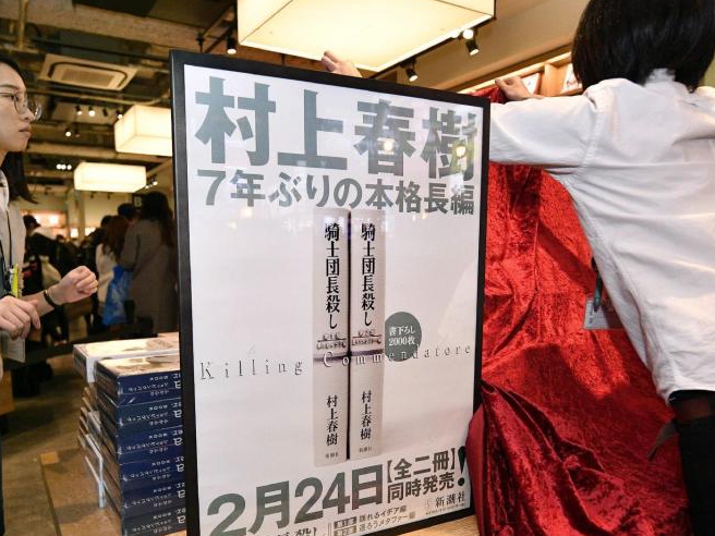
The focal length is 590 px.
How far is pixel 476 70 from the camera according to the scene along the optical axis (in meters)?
5.65

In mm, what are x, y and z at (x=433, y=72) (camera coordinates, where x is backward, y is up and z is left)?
(-6398, 2091, -829)

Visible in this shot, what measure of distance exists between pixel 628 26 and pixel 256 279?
826 millimetres

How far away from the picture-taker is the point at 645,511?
3.75ft

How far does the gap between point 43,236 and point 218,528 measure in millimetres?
5799

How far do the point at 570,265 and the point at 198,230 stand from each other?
3.98 feet

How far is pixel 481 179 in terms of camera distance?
1.35 metres

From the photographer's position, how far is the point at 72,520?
1.66 metres

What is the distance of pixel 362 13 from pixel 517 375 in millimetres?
2297

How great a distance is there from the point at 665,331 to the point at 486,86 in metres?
1.27

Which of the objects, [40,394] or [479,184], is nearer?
[479,184]

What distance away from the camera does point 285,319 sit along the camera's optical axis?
1.13 m

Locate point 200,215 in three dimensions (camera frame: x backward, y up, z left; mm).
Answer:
(-1049, 90, 270)

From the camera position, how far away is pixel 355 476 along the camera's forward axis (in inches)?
47.8

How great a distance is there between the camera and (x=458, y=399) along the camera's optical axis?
1346mm

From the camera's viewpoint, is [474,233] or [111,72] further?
[111,72]

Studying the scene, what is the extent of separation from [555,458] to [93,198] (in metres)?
22.3

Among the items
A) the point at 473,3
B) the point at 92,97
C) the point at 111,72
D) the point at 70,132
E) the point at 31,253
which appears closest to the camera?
the point at 473,3

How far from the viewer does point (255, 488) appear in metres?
1.11

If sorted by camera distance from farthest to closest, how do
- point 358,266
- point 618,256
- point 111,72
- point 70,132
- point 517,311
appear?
point 70,132 > point 111,72 > point 517,311 > point 358,266 > point 618,256

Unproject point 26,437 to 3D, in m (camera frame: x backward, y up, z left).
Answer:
(-4.19, -1.18, 2.28)

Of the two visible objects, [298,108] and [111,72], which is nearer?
[298,108]

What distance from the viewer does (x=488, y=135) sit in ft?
4.20
